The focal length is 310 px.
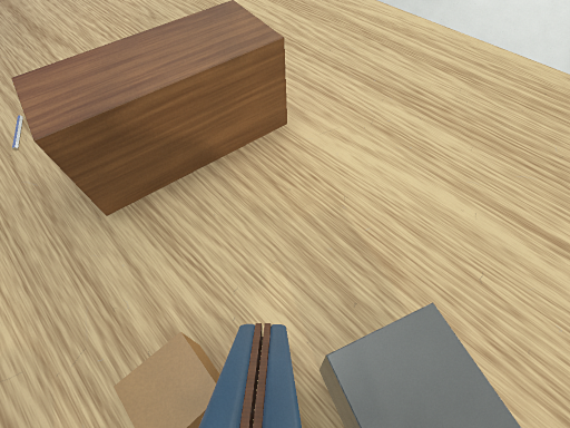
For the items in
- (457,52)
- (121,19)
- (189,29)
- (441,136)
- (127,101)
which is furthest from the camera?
(121,19)

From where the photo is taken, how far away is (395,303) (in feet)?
0.432

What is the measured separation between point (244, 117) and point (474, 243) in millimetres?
129

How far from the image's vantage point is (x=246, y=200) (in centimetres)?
16.3

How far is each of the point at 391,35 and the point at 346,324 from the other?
223 millimetres

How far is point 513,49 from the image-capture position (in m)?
1.533

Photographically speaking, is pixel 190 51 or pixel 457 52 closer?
pixel 190 51

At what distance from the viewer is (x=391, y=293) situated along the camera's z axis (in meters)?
0.134

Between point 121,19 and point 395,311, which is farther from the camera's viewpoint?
point 121,19

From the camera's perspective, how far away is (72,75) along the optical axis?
0.137 meters

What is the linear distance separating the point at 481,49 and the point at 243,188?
205 mm

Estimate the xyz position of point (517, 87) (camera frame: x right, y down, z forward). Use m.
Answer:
(0.150, -0.082, 0.204)

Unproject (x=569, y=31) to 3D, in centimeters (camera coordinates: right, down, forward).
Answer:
(144.7, -92.6, 159.9)

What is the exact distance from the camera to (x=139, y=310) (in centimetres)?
13.4

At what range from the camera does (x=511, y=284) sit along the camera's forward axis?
0.440 feet

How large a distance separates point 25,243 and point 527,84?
30.6cm

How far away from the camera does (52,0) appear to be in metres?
0.295
